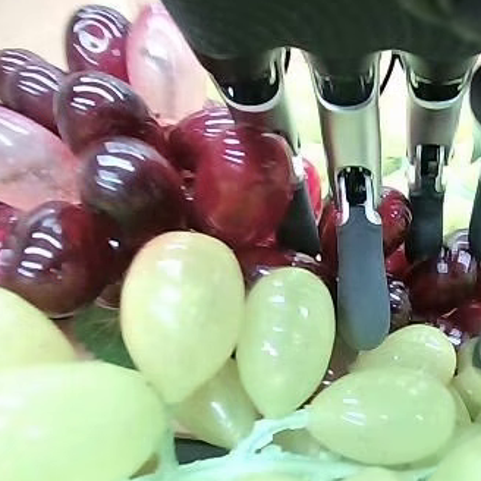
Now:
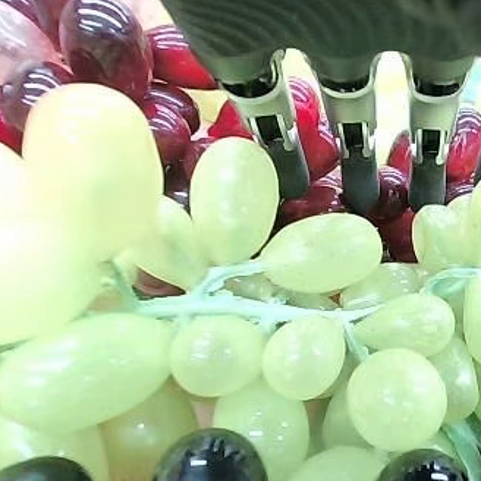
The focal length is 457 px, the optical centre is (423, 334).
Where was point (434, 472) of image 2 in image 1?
out of view
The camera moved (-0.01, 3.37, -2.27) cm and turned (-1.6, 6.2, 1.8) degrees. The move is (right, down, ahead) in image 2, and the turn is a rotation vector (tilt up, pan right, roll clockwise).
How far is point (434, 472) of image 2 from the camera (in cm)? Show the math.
Match in image 1: out of view, so can't triangulate
Estimated depth ≈ 8.5 cm
